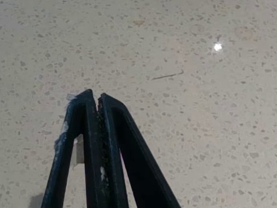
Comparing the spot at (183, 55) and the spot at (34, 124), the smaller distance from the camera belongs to the spot at (34, 124).
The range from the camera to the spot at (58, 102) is 27.8 centimeters.
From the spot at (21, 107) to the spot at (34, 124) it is 1.8 centimeters.
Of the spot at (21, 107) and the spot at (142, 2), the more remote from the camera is the spot at (142, 2).
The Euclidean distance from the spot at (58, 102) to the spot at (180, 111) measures 9.1 centimeters.
